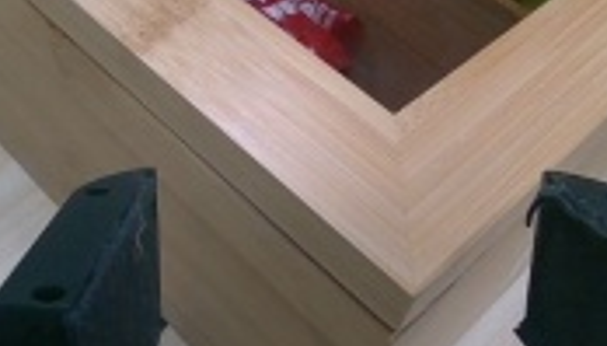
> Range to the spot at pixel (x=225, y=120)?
About 120 mm.
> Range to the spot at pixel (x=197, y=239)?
About 149 mm.
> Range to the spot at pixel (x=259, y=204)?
About 122 mm.
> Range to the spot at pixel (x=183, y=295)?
About 171 mm.
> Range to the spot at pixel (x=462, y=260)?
About 115 mm.
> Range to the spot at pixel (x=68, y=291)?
About 71 mm.
